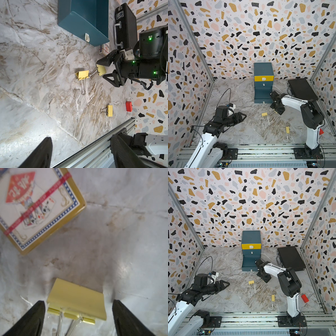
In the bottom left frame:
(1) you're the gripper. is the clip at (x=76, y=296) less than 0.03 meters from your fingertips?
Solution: Yes
